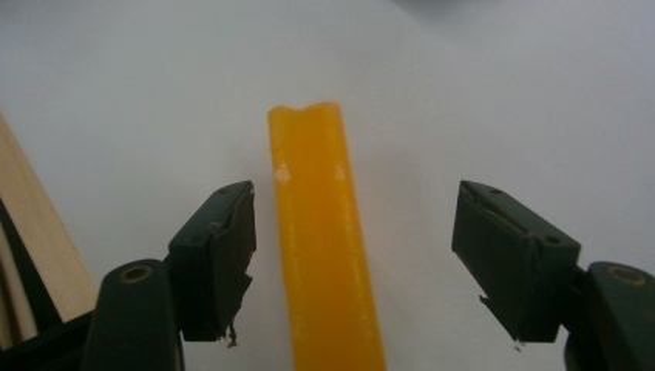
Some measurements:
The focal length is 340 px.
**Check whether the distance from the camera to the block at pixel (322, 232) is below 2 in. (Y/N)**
N.

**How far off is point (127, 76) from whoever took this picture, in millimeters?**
Approx. 208 mm.

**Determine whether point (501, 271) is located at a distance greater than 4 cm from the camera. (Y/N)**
Y.

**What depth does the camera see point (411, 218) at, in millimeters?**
Approx. 181 mm.

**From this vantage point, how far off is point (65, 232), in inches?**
Approx. 7.1 in.

